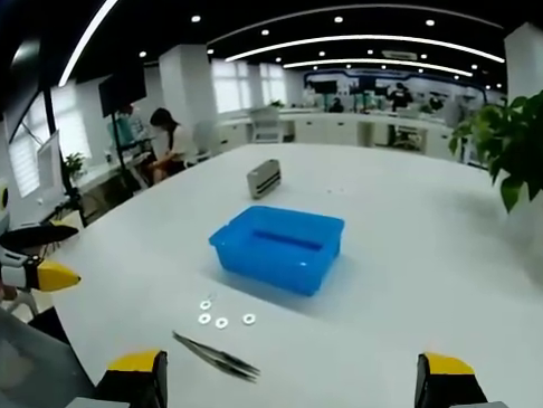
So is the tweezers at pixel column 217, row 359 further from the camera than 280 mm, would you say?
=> nope
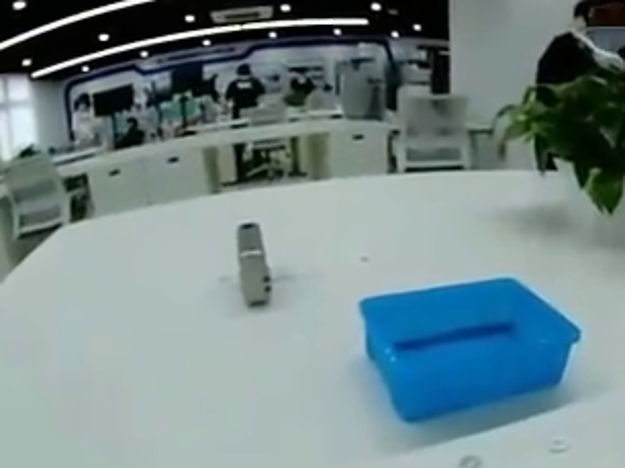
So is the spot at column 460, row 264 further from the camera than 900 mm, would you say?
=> nope
